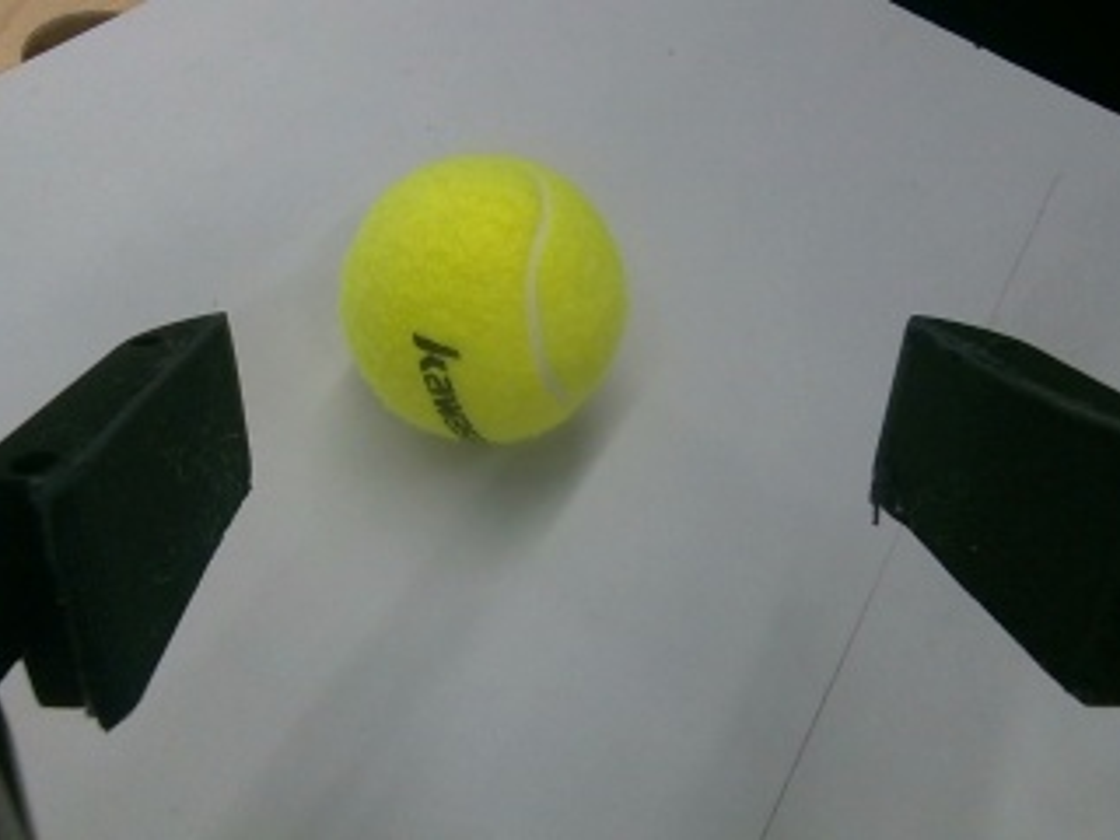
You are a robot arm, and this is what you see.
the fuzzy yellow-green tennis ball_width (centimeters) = 6
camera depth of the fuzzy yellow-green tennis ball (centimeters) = 15
